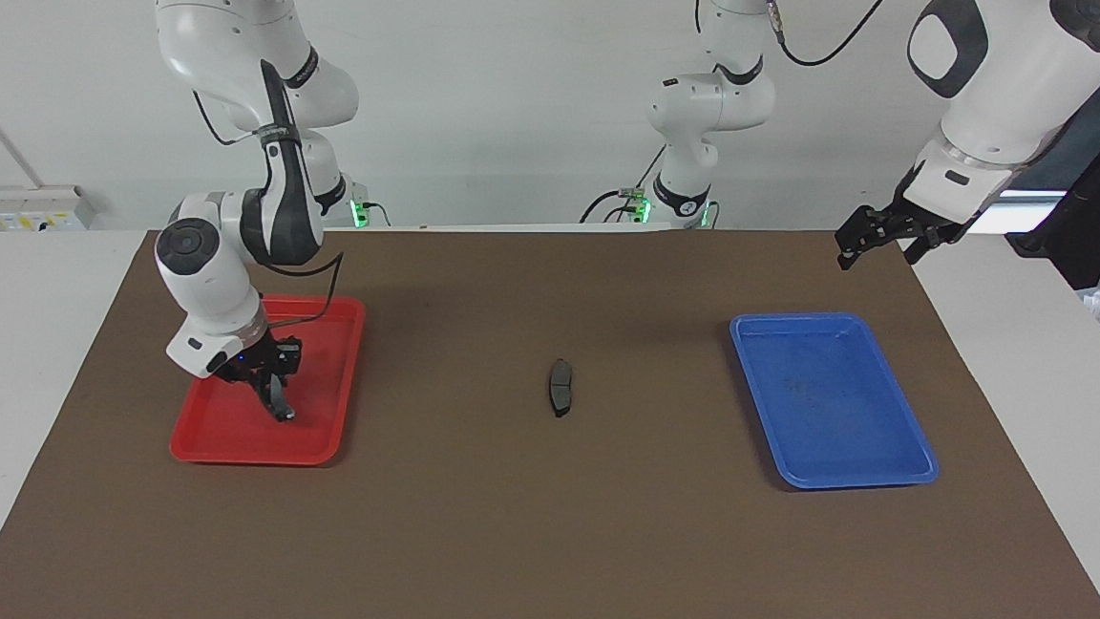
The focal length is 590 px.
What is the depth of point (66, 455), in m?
0.928
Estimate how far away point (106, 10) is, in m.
1.434
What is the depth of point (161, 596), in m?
0.812
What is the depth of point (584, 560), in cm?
85.3
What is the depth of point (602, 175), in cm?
191.5
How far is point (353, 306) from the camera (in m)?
1.095
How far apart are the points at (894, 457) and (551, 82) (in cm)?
124.9
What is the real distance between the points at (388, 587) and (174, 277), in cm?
49.6
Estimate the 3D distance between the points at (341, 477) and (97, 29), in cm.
137.2
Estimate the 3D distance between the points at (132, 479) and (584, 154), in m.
1.491
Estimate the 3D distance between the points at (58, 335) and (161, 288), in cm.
18.7
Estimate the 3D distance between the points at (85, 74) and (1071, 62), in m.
1.975
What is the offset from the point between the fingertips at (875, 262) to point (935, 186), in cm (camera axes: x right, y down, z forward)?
-6.2, -4.9, -19.3
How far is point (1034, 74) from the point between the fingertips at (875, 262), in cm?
30.4
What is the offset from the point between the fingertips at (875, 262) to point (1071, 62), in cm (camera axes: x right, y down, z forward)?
-2.4, -12.5, -29.5
